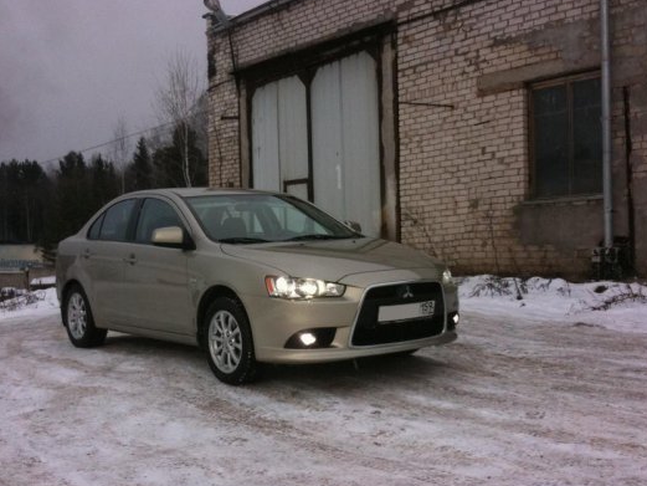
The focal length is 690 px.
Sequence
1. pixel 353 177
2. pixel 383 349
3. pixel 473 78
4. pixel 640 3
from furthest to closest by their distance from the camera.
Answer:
1. pixel 353 177
2. pixel 473 78
3. pixel 640 3
4. pixel 383 349

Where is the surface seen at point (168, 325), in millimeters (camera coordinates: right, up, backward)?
(-1294, -683, -5688)

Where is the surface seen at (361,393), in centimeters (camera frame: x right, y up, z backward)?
(27, -106, -485)

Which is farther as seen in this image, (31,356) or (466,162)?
(466,162)

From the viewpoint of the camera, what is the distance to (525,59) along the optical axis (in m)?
10.0

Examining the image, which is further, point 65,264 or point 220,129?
point 220,129

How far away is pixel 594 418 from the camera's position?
4.20 metres

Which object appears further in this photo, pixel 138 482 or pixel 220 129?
pixel 220 129

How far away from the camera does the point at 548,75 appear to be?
9.86 m

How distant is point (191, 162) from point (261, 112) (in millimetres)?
23324

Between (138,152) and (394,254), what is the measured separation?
77772mm

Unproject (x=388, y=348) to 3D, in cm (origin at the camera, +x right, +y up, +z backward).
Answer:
(44, -73, -477)

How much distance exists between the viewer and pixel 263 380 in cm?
519

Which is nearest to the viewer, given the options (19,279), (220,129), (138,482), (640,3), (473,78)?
(138,482)

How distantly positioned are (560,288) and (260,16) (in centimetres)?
860

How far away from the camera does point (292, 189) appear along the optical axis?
547 inches

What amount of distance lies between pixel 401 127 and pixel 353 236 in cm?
601

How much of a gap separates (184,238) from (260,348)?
127 cm

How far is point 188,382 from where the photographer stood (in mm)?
5283

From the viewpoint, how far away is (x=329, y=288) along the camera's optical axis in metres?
4.68

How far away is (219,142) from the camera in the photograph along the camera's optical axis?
50.4 ft

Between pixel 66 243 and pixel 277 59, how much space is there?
776cm

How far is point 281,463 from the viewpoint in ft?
11.5
